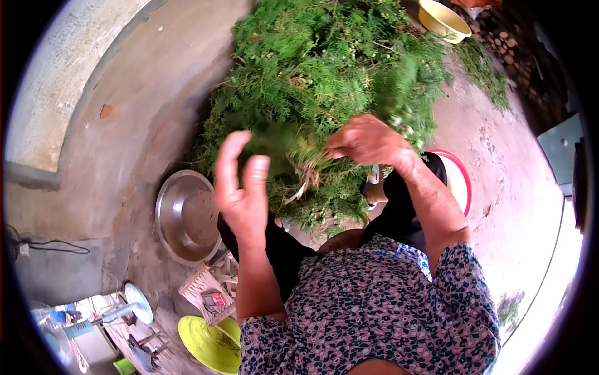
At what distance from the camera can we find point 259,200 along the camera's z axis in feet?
0.750

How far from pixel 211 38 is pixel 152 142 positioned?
0.584m

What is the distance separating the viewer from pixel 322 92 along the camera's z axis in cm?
57.9

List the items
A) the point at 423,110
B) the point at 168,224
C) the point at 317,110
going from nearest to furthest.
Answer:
the point at 317,110
the point at 423,110
the point at 168,224

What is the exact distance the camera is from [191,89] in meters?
0.747

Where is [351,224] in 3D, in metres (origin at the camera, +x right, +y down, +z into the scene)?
(0.243, 0.166, 0.803)

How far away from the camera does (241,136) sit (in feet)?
0.758

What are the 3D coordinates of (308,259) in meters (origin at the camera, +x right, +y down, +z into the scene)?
(0.034, 0.191, 0.474)

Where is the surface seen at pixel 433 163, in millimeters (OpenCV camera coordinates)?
(324, -54, 364)

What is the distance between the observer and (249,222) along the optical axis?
0.226 m

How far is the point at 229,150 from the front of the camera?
215 millimetres

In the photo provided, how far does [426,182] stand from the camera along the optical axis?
236mm

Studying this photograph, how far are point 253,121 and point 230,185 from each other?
42.9 cm

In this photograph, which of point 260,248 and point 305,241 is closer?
point 260,248

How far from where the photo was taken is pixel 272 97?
50.2 centimetres

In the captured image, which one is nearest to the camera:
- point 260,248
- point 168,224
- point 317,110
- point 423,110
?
point 260,248

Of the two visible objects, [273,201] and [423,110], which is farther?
[423,110]

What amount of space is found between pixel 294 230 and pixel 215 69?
880 millimetres

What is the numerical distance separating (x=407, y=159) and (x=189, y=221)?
1083 millimetres

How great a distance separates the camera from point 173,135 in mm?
845

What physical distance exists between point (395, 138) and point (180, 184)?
1060 mm

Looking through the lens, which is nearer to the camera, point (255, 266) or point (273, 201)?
point (255, 266)

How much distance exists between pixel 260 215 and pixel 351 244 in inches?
14.57
